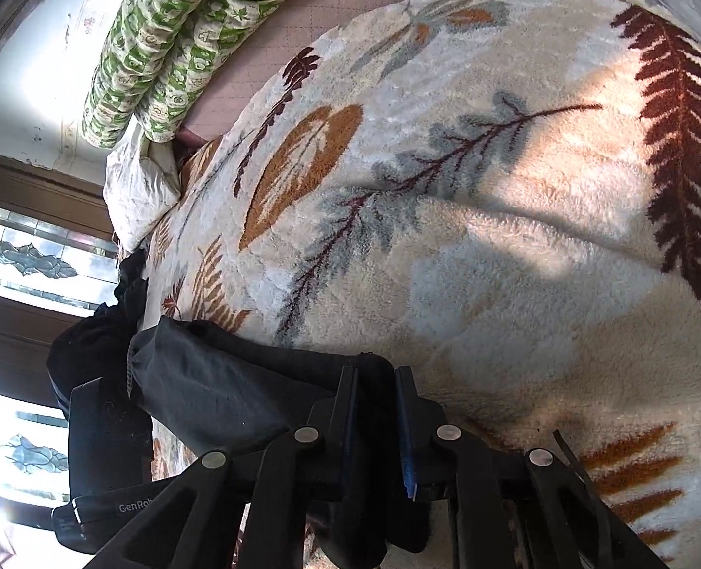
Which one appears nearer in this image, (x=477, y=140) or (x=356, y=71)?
(x=477, y=140)

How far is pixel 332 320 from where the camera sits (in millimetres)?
179

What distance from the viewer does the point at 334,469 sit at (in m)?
0.068

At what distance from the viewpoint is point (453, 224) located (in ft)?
0.416

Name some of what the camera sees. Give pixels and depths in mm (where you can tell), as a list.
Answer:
- dark pants [216,382]: 236 mm
- white pillow [137,188]: 531 mm
- bright window [23,264]

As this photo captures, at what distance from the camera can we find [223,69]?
0.359 meters

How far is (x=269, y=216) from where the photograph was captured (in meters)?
0.262

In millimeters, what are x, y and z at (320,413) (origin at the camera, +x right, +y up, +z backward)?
(-11, -43, -95)

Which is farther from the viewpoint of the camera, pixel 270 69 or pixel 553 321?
pixel 270 69

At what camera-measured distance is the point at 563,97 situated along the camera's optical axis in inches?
4.09

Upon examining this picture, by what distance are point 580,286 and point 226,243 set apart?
0.321m

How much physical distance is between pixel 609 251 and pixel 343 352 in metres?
0.141

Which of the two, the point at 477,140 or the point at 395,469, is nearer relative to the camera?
the point at 395,469

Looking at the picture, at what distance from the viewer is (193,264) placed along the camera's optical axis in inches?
15.31

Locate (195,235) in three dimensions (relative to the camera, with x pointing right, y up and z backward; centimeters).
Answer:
(-23.6, 7.5, -41.5)

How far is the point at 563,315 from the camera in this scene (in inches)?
3.66

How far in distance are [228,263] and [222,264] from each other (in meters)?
0.017

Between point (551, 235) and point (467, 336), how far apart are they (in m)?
0.055
